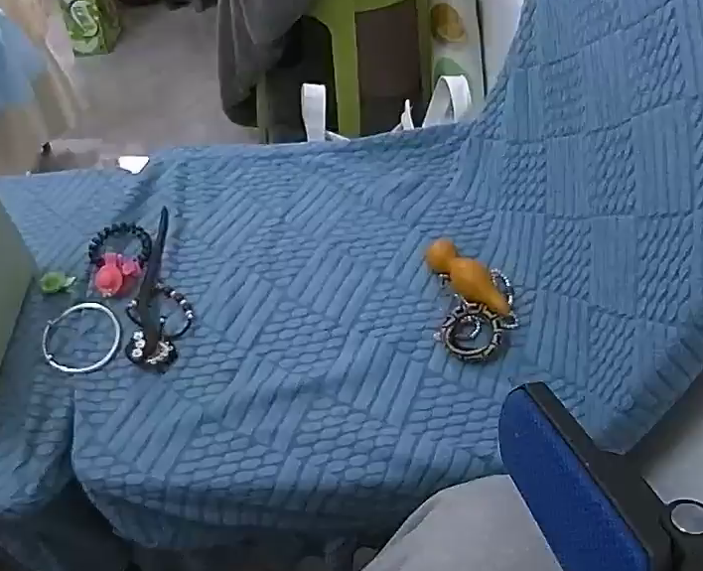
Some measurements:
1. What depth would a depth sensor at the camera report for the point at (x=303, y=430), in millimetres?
roughly 398 mm
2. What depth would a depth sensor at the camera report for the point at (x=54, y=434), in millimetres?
roughly 379 mm
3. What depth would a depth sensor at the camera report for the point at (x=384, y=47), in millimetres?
roughly 943 mm
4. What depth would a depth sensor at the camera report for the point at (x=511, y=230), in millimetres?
roughly 499 mm
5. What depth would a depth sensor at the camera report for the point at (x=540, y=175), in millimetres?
roughly 474 mm
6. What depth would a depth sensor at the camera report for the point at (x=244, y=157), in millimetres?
roughly 577 mm
